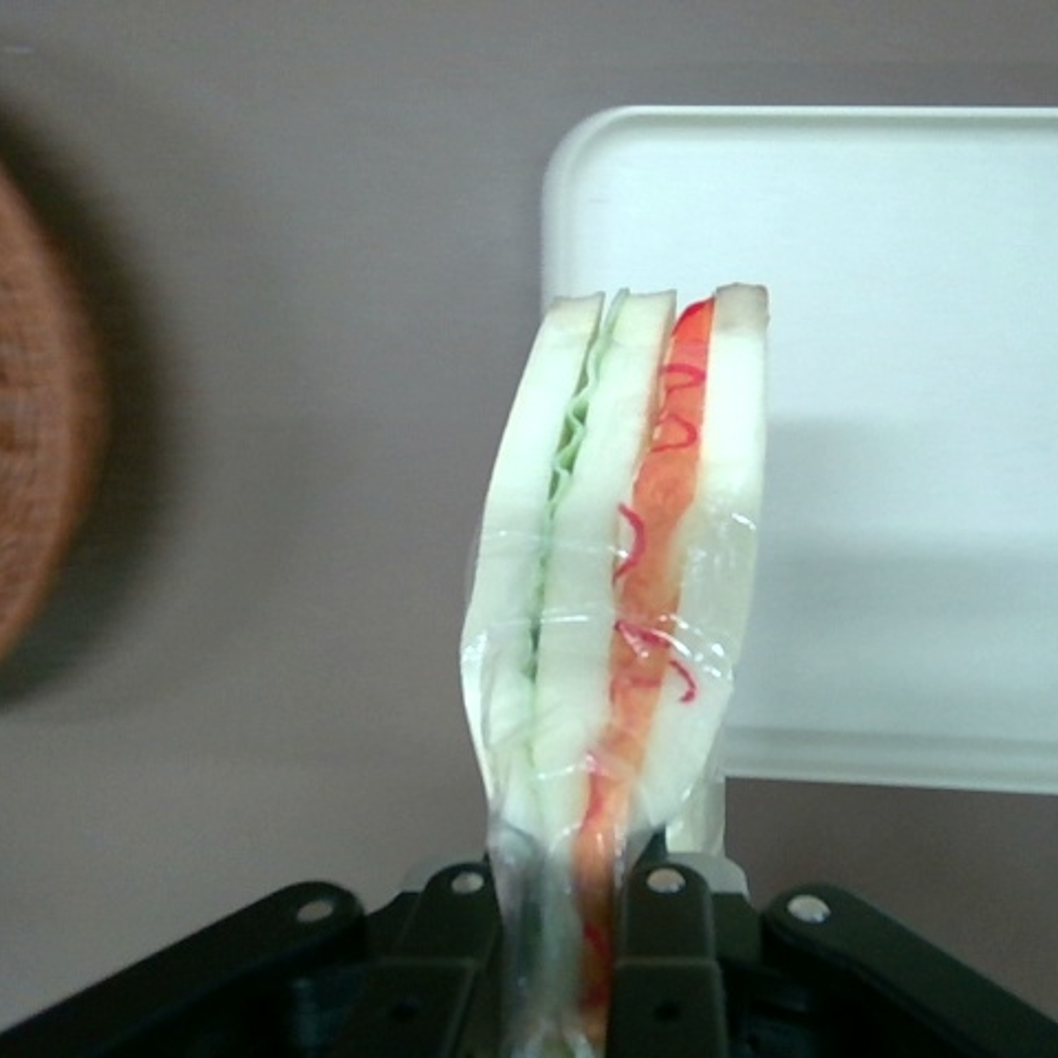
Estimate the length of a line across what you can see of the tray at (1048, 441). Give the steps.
Real size ≈ 27.2 cm
Edges: (947, 788), (950, 110)
Apparent size = √((950 − 947)² + (788 − 110)²) = 678 px
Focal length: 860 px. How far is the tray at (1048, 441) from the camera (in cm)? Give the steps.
Depth = focal length × real size ÷ apparent size = 860 × 27.2 ÷ 678 = 34.5 cm
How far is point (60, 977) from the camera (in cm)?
42.5
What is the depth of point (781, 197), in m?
0.326
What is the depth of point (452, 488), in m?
0.360
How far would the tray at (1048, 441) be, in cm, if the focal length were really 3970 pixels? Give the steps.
Depth = focal length × real size ÷ apparent size = 3970 × 27.2 ÷ 678 = 159.3 cm
